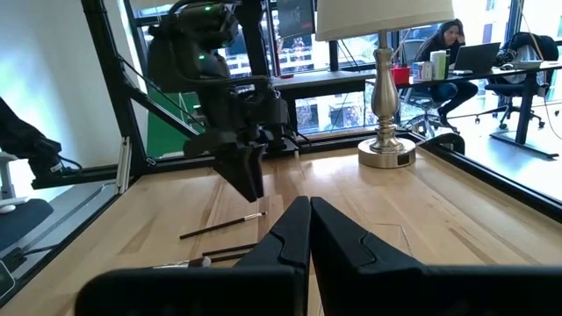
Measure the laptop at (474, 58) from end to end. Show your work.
Actual span ≈ 34.6 cm
Opposite edges: (456, 61), (495, 56)
Span in the image = √((495 − 456)² + (61 − 56)²) = 39 px
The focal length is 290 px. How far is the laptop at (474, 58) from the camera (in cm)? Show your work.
Distance from the camera = focal length × actual span ÷ span in the image = 290 × 34.6 ÷ 39 = 257.3 cm
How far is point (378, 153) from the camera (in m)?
0.631
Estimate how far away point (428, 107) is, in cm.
330.9
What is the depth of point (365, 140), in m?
0.773
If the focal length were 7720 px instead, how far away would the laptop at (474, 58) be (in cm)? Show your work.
Distance from the camera = focal length × actual span ÷ span in the image = 7720 × 34.6 ÷ 39 = 6849.0 cm
